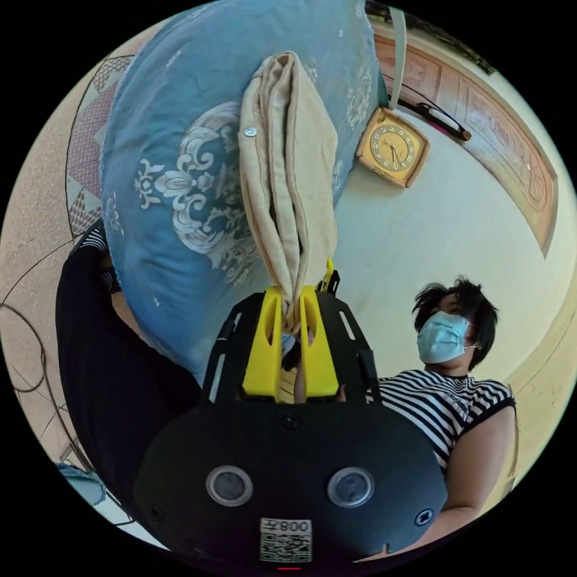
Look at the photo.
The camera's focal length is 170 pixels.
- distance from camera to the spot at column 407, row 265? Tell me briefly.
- The range from the camera to the spot at column 407, row 265 is 65.2 cm.
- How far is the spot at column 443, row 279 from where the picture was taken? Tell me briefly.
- The spot at column 443, row 279 lies at roughly 59.5 cm from the camera.
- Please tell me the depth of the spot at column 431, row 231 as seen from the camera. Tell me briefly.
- Along the camera's viewing axis, the spot at column 431, row 231 is 53.8 cm out.
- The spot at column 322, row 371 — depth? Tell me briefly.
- The range from the camera to the spot at column 322, row 371 is 6.8 cm.
